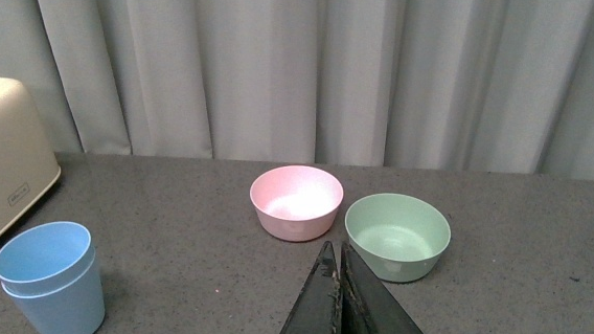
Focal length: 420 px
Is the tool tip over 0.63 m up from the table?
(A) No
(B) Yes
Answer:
A
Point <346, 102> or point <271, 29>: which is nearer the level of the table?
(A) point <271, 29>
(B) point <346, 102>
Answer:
B
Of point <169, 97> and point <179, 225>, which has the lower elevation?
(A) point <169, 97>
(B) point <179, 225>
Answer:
B
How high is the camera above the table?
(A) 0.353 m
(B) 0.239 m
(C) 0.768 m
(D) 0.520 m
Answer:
A
